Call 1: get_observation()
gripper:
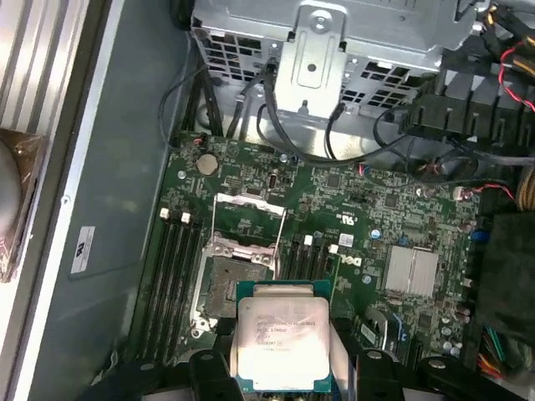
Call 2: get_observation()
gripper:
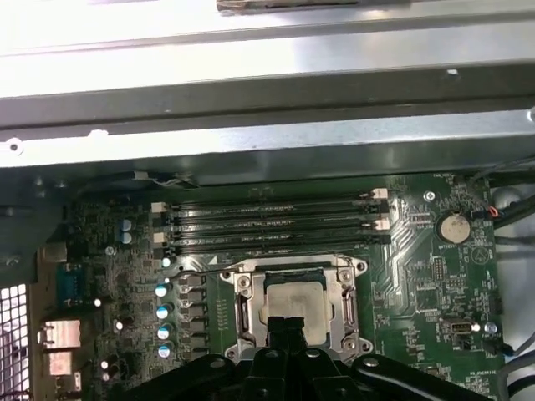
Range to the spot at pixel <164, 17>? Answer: The depth is 26.6 cm.
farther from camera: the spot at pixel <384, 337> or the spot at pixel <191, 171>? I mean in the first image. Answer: I'd go with the spot at pixel <191, 171>.
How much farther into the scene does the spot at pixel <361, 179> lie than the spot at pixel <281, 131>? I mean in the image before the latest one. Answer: Looks like 5.0 cm.
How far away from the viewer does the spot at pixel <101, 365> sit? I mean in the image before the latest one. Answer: It's 28.0 cm away.
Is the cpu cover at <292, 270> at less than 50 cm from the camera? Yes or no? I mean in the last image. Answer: yes
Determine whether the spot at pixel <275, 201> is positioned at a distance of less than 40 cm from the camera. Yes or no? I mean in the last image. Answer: yes
